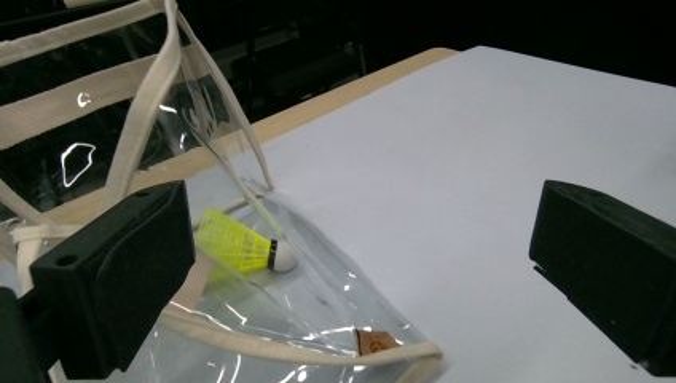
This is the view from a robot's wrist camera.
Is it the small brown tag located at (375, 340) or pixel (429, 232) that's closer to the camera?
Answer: the small brown tag located at (375, 340)
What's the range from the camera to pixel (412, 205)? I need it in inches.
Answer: 13.6 in
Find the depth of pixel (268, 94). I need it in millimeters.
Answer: 1198 mm
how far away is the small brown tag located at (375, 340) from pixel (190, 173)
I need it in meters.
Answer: 0.308 m
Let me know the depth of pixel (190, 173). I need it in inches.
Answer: 16.5 in
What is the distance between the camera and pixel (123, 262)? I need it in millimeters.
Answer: 64 mm
